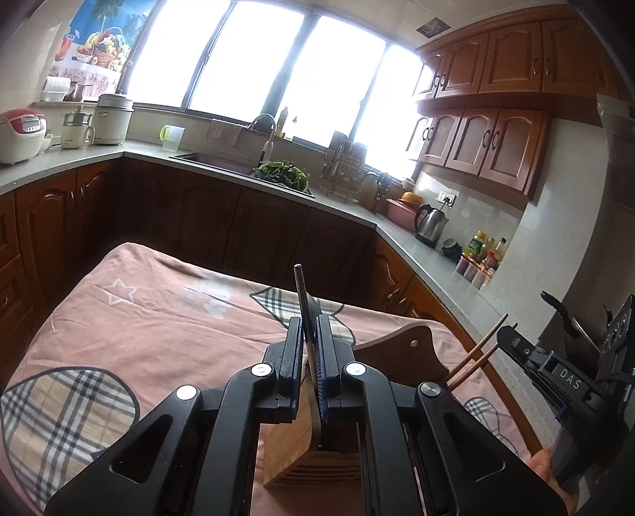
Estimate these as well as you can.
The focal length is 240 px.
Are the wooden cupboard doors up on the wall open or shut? The upper cupboard doors are shut.
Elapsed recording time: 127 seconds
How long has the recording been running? The recording has been running for 127 seconds.
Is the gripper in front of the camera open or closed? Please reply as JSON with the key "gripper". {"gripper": "closed"}
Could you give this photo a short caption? Robot gripper at work in a sunny kitchen
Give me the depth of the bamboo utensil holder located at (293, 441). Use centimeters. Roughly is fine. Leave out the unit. 13
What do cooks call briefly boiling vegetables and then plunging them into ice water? Blanching
